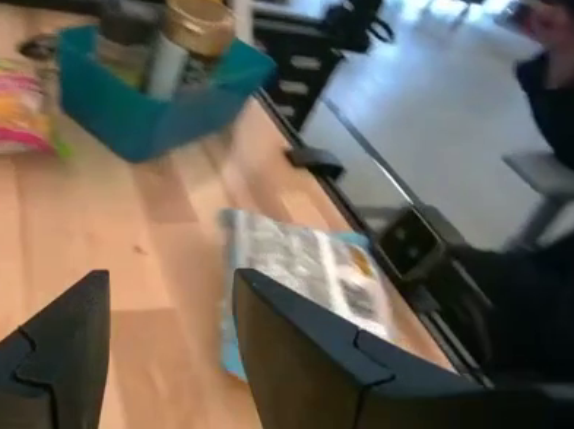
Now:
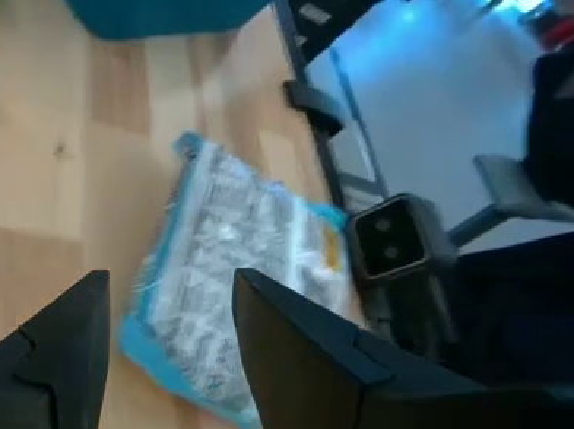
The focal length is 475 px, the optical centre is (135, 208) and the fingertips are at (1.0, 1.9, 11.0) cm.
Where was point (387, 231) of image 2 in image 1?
[405, 237]
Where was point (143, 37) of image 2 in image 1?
[167, 152]
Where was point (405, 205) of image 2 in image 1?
[411, 213]
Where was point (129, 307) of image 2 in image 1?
[222, 340]
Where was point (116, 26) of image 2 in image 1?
[146, 152]
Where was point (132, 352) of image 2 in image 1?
[234, 370]
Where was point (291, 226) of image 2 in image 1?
[321, 252]
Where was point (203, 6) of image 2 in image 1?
[202, 117]
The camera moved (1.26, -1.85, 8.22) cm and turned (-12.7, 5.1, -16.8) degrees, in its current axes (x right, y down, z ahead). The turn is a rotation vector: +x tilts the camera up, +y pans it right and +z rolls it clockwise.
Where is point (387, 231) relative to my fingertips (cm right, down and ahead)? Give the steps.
Match in image 1: (405, 237)
Lens distortion: small
Without the rotation = (405, 237) rotated by (12.7, -5.1, 16.8) degrees = (347, 201)
Disparity in x = 347 − 387 = -40 px
Pixels from centre = 347 − 135 = 212 px
Depth = (focal length × move right − pixels from centre × move ahead) ÷ disparity = (475 × 1.26 − 212 × 8.22) ÷ (-40) = (598.5 − 1742.64) ÷ (-40) = -1144.14 ÷ (-40) = 28.6 cm
Right of the camera ≈ 15.4 cm
Down from the camera ≈ 1.4 cm
From the fingertips = (right, down, depth) − fingertips = (15.4, 1.4, 28.6) − (1.0, 1.9, 11.0) = (14.4, -0.5, 17.6) cm
Between the fingers? no
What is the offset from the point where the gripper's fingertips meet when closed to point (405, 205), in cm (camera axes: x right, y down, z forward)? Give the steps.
Match in image 1: (411, 213)
Lens distortion: small
Without the rotation = (411, 213) rotated by (12.7, -5.1, 16.8) degrees = (361, 181)
Disparity in x = 361 − 405 = -44 px
Pixels from centre = 361 − 135 = 226 px
Depth = (focal length × move right − pixels from centre × move ahead) ÷ disparity = (475 × 1.26 − 226 × 8.22) ÷ (-44) = (598.5 − 1857.72) ÷ (-44) = -1259.22 ÷ (-44) = 28.6 cm
Right of the camera = (x − centre x) × depth ÷ focal length = (405 − 135) × 28.6 ÷ 475 = 16.3 cm
Down from the camera = (y − centre y) × depth ÷ focal length = (205 − 208) × 28.6 ÷ 475 = -0.2 cm
From the fingertips = (right, down, depth) − fingertips = (16.3, -0.2, 28.6) − (1.0, 1.9, 11.0) = (15.3, -2.1, 17.6) cm
Between the fingers? no
